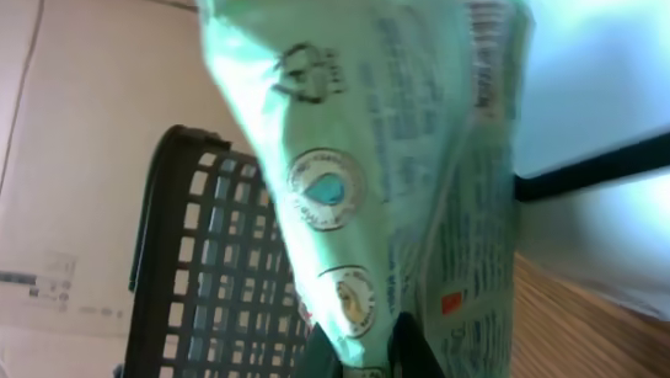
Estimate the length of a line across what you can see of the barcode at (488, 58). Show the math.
Physical span ≈ 2.3 cm
Edges: (488, 0), (488, 118)
Apparent span = 118 - 0 = 118 px
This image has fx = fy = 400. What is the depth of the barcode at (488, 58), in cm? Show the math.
Depth = focal length · physical span / apparent span = 400 · 2.3 / 118 = 7.8 cm
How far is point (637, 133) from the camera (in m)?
0.065
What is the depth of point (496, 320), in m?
0.104
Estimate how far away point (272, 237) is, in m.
0.461
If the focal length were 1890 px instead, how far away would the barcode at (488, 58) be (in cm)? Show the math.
Depth = focal length · physical span / apparent span = 1890 · 2.3 / 118 = 36.8 cm
